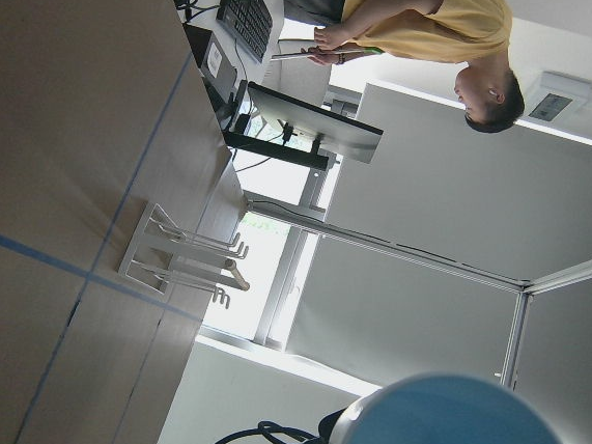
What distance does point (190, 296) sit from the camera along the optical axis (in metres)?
1.244

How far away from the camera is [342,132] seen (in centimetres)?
113.5

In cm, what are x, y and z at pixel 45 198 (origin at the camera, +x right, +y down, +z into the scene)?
(-28.3, -2.6, 54.5)

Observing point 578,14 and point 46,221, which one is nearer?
point 46,221

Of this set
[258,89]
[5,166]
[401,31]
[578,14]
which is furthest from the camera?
[578,14]

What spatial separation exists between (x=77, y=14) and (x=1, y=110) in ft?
0.448

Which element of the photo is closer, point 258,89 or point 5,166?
point 5,166

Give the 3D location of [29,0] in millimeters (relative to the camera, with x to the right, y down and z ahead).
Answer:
(-240, -200, 437)

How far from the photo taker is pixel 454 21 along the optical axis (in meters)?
1.513

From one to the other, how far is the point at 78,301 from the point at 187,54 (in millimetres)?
423

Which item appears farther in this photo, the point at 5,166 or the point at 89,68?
the point at 89,68

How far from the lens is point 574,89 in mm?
2351

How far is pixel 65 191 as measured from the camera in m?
0.579

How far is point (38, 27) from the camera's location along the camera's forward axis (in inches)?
18.08

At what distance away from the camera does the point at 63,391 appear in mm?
722

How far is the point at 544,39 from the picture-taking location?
217.3cm

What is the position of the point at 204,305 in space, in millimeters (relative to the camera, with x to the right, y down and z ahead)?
(-270, 248, 1428)

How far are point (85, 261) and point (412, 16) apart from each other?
4.380ft

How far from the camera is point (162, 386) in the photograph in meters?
1.235

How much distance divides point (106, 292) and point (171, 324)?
1.363 feet

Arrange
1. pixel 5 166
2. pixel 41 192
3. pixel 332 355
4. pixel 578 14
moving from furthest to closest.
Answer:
pixel 332 355
pixel 578 14
pixel 41 192
pixel 5 166

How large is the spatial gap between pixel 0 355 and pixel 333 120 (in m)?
0.770

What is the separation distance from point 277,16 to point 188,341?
110.7 cm
